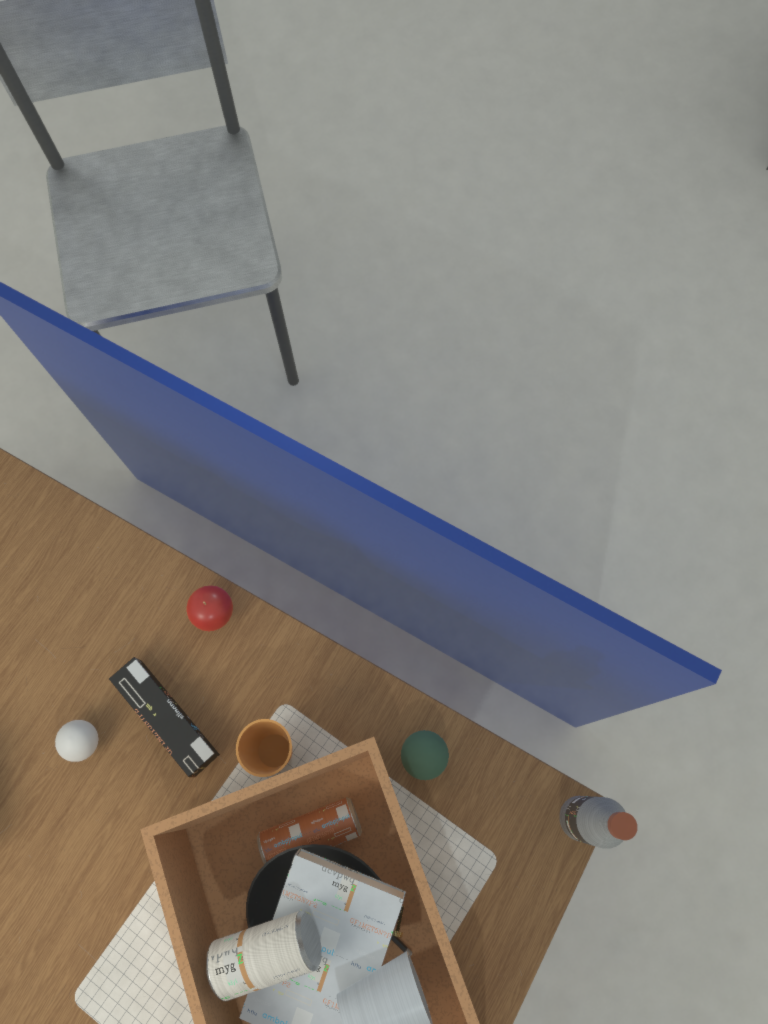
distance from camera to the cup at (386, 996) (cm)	95.6
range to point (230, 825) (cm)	117.3
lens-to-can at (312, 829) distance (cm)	112.1
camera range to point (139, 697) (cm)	119.1
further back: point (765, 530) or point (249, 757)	point (765, 530)
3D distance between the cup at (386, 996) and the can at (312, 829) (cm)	23.0
